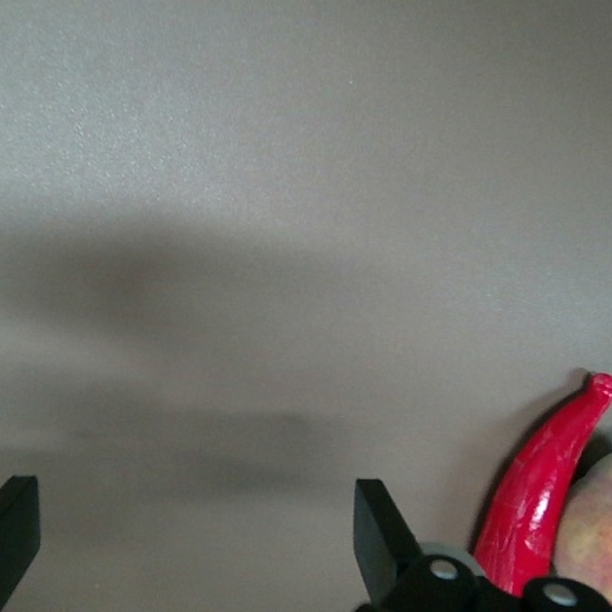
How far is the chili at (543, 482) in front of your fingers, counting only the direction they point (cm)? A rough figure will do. 5 cm
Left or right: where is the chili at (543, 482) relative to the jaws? Right
